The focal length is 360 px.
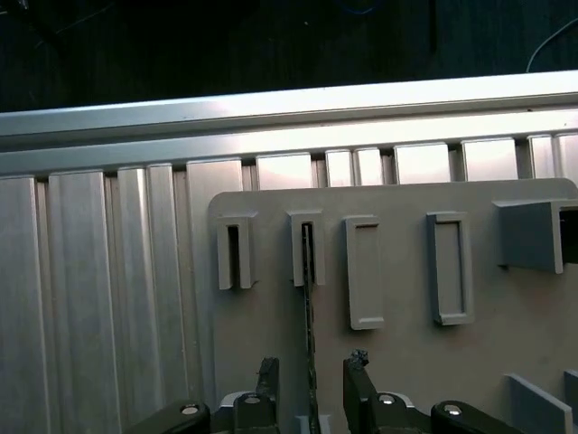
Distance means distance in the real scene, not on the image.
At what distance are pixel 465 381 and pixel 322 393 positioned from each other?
3.12 inches

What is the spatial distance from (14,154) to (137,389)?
15.0 centimetres

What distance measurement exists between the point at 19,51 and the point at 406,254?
1310 mm

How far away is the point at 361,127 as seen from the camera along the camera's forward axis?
0.674 feet

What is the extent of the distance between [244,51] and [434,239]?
1023mm

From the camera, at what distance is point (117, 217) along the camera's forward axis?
0.663 ft

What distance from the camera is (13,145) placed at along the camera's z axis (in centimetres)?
20.2

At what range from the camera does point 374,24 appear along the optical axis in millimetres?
1063

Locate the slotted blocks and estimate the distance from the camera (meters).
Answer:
[297,249], 0.173 meters

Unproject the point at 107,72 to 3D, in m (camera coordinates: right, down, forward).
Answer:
(-0.532, -0.439, 1.043)

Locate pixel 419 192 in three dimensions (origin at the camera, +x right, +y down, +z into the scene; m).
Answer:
(0.073, -0.017, 0.198)

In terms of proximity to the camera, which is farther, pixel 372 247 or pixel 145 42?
pixel 145 42

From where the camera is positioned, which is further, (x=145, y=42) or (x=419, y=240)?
(x=145, y=42)

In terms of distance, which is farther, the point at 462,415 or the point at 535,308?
the point at 535,308

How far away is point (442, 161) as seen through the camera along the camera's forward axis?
0.204 metres

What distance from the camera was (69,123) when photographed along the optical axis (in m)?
0.201

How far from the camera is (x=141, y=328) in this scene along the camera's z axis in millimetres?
200

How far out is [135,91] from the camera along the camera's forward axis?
104.0cm
